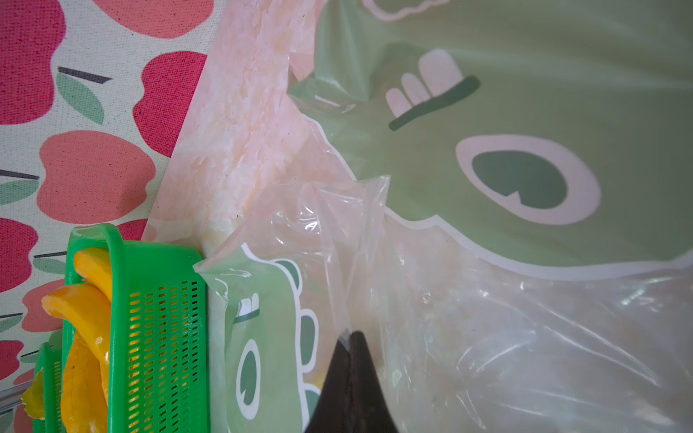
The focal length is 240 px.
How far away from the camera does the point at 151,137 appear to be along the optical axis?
0.395 meters

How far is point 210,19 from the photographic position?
0.330 m

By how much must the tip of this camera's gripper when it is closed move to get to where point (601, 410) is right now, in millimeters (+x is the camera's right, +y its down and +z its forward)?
(116, 35, 16)

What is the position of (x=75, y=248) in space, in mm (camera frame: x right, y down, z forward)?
(-385, 49, 345)

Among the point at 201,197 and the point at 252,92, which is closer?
the point at 252,92

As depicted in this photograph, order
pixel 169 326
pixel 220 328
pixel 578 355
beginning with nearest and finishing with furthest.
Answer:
pixel 578 355, pixel 169 326, pixel 220 328

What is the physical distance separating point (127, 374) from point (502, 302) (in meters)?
0.324

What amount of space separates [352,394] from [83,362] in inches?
15.65

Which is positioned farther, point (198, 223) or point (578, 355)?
point (198, 223)

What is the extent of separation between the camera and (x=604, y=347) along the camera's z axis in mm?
110

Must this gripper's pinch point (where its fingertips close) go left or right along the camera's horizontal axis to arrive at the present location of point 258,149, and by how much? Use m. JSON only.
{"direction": "left", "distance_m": 0.095}

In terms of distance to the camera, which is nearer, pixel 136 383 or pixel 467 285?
pixel 467 285

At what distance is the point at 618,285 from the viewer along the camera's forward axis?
0.108m

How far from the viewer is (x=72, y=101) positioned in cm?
31.6

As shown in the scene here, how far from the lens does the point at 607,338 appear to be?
4.33 inches

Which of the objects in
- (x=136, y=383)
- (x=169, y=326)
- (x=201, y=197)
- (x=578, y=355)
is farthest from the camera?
(x=201, y=197)

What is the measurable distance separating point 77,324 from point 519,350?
405 millimetres

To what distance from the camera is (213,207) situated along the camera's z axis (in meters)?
0.315

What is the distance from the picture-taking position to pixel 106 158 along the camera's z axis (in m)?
0.381

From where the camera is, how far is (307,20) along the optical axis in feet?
0.730

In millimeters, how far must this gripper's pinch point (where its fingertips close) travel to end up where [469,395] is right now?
98

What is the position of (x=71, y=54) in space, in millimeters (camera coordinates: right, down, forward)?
(-326, -174, 287)

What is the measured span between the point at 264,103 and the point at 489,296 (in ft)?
0.840

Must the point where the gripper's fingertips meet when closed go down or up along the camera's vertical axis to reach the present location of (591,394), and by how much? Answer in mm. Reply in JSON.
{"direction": "down", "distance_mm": 29}

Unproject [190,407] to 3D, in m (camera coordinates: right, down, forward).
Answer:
(-0.179, 0.211, 0.279)

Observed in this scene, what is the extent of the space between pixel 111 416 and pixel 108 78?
364mm
